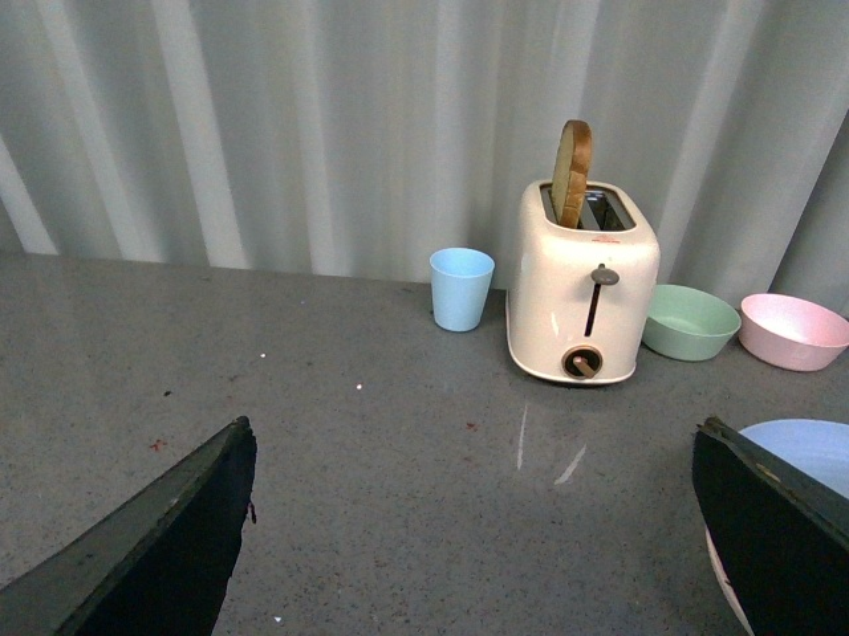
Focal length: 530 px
**Find the blue plate and give the pixel.**
(809, 459)

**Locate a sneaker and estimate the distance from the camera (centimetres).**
I can't tell, because I don't see any sneaker.

